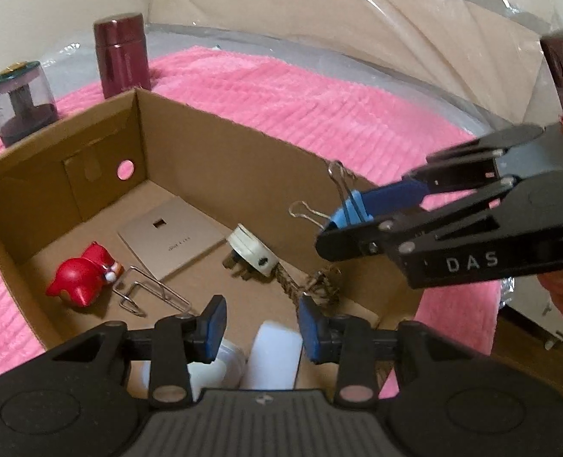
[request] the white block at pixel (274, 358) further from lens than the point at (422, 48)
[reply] no
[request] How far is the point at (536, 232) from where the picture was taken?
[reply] Looks like 8.2 centimeters.
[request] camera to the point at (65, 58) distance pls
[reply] Around 85.7 centimeters.
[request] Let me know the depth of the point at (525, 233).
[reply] 8.4 centimeters.
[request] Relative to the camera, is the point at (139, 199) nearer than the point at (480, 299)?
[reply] no
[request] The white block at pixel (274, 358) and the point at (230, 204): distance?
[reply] The distance is about 16.1 centimeters.
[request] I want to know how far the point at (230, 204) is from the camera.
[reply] 32.4 centimeters or so.
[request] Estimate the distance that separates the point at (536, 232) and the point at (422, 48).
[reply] Estimated: 90.3 centimeters.
